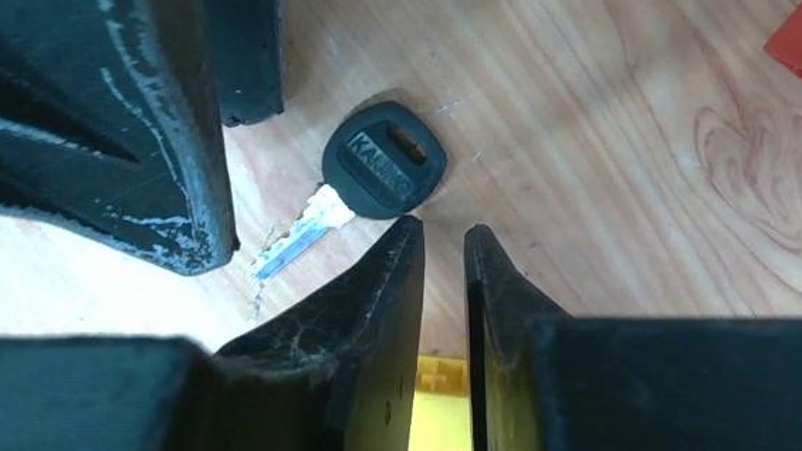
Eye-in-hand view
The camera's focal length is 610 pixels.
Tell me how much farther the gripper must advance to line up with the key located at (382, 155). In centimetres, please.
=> Estimated 1.2 centimetres.
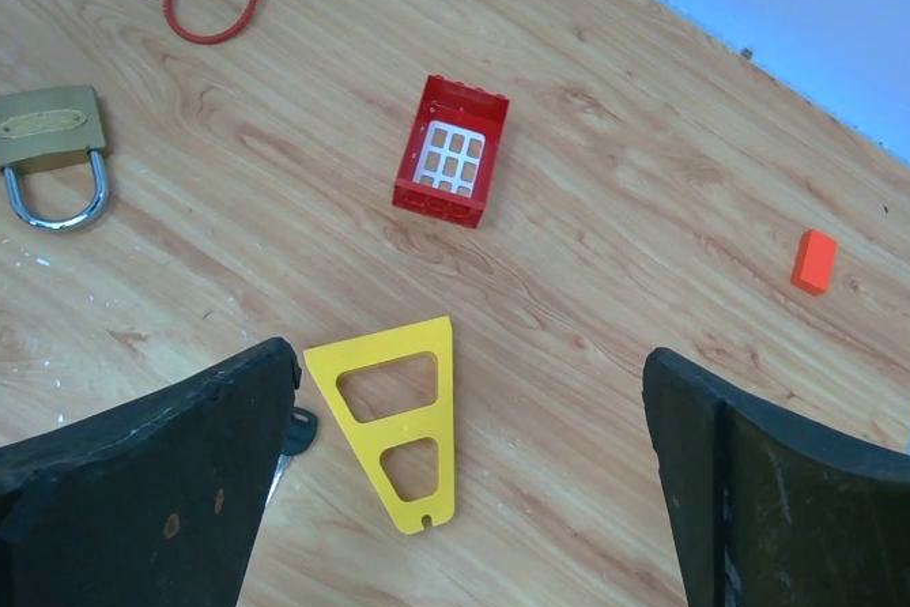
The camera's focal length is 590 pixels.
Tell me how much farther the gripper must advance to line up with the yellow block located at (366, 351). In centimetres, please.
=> Estimated 12.3 centimetres.
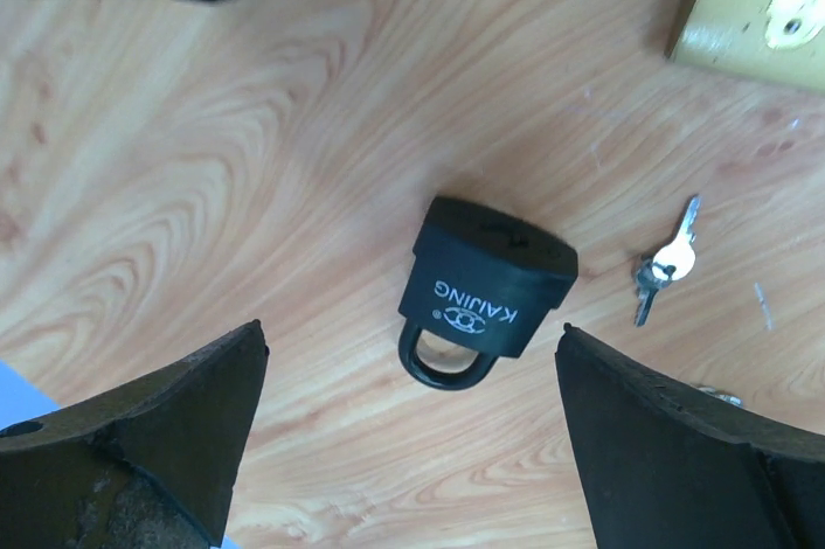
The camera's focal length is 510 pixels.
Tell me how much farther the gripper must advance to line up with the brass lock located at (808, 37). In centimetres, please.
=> Estimated 5.0 centimetres.
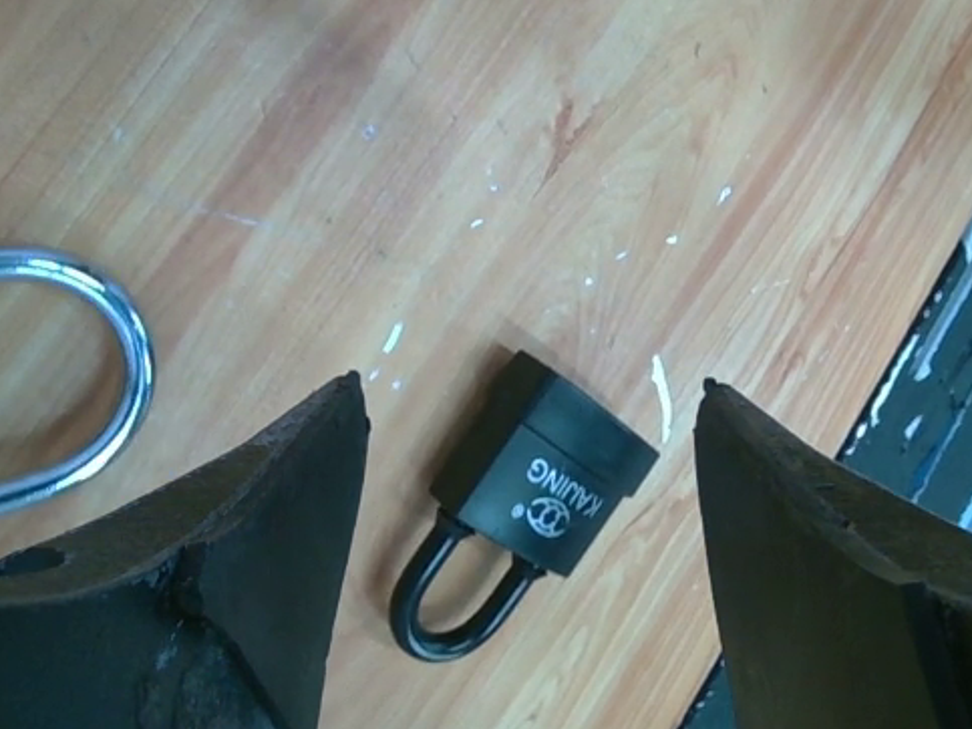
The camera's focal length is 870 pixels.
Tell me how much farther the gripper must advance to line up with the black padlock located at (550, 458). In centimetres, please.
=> Estimated 3.5 centimetres.
